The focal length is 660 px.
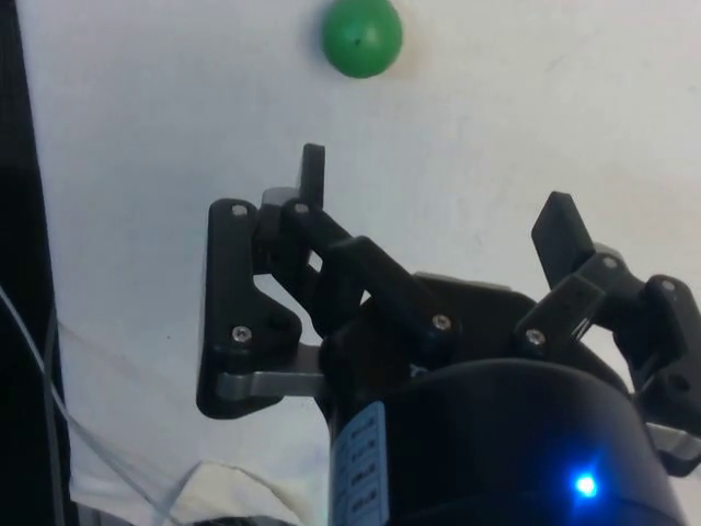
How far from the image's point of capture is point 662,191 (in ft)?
1.412

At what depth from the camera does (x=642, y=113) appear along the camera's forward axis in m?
0.398

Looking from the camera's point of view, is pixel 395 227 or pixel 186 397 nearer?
pixel 395 227

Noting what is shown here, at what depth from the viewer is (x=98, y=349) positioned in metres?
0.558

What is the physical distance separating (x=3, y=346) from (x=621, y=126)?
0.505 meters

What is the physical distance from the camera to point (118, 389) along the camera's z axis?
0.589 m

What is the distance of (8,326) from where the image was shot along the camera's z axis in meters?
0.550

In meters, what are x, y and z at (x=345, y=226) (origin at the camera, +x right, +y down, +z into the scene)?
(-0.005, -0.034, 0.463)

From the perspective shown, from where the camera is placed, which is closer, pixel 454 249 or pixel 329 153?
pixel 329 153

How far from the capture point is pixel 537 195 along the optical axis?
1.436 ft

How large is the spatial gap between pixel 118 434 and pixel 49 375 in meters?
0.089

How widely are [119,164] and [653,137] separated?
0.338m

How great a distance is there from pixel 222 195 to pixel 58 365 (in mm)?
243

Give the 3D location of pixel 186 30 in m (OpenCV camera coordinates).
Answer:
(-0.095, -0.140, 0.384)

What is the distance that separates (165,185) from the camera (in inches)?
17.76

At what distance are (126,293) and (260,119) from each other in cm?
18.9

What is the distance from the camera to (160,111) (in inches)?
16.41

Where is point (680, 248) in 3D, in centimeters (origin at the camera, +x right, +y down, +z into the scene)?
(22.3, -1.8, 45.7)

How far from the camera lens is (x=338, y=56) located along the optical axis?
1.145ft

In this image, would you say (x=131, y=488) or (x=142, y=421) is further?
(x=131, y=488)

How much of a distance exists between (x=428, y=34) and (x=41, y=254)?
32.2cm

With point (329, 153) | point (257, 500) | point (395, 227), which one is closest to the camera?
point (329, 153)

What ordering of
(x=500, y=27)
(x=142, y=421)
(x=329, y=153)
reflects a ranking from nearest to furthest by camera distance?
(x=500, y=27)
(x=329, y=153)
(x=142, y=421)
